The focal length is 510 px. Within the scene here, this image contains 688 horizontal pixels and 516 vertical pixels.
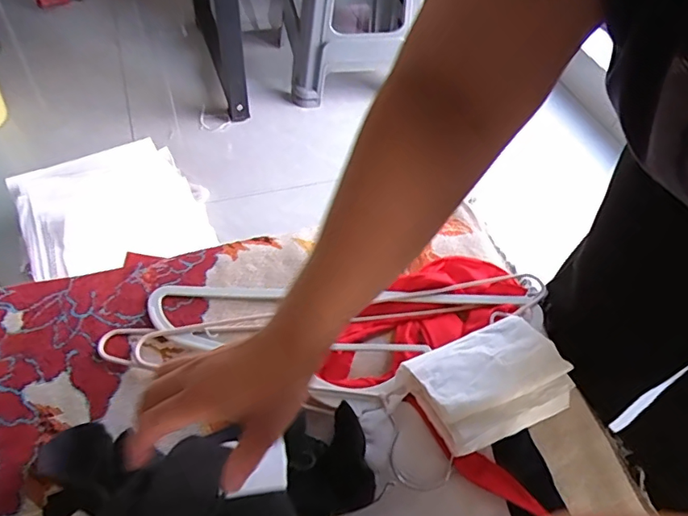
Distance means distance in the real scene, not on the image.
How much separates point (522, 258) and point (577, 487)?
517 millimetres

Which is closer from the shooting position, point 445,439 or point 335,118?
point 445,439

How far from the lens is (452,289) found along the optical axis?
54.7cm

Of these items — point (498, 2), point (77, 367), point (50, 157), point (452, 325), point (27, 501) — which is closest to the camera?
point (498, 2)

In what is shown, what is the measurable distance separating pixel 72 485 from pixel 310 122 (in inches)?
47.40

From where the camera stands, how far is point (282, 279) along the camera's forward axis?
54.1cm

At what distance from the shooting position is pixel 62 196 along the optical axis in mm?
1019

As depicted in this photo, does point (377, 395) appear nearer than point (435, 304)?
Yes

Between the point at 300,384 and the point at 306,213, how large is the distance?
938 mm

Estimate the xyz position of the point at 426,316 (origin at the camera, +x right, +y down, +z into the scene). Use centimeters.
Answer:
(8.7, 6.2, 53.8)

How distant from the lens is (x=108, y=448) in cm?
41.1

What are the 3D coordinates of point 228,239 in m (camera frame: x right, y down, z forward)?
(-0.260, -0.043, 1.150)

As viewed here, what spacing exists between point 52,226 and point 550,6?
3.308 feet

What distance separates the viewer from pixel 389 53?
55.64 inches

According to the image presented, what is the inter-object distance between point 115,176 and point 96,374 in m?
0.734

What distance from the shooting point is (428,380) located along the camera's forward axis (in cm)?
44.9

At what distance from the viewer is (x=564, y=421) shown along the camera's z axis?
503 mm

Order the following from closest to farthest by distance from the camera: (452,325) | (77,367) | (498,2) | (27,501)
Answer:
(498,2) → (27,501) → (77,367) → (452,325)

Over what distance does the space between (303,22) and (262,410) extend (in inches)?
47.12

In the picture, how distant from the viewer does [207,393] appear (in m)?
0.324

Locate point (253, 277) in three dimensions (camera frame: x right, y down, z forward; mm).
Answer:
(-96, 21, 540)

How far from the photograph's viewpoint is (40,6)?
5.214 feet

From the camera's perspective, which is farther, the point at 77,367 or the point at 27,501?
the point at 77,367
